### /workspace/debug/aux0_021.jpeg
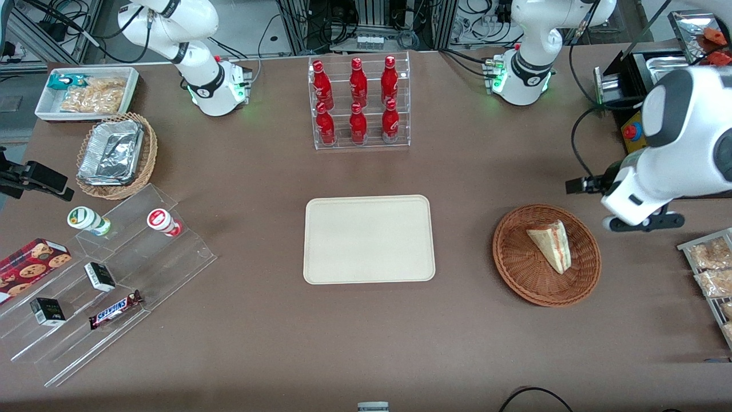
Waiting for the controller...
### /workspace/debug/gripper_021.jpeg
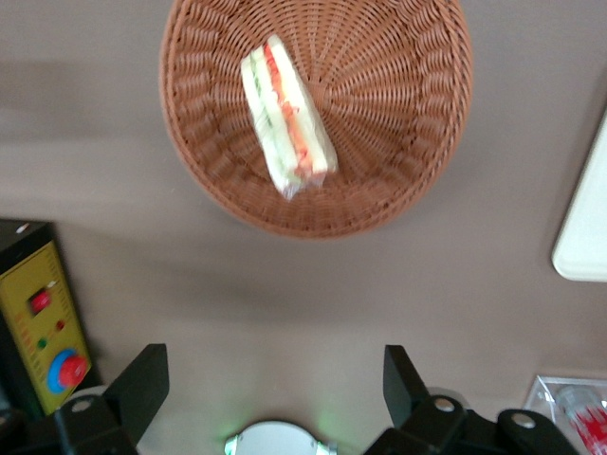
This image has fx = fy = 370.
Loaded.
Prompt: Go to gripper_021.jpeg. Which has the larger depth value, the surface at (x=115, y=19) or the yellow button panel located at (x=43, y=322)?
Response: the yellow button panel located at (x=43, y=322)

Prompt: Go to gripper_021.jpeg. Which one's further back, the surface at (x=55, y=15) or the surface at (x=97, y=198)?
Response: the surface at (x=97, y=198)

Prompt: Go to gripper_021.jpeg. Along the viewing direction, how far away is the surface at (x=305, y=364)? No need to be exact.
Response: 57 cm

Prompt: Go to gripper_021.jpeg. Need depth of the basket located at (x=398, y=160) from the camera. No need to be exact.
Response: 40 cm

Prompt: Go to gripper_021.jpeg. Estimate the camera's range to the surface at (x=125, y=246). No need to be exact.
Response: 50 cm

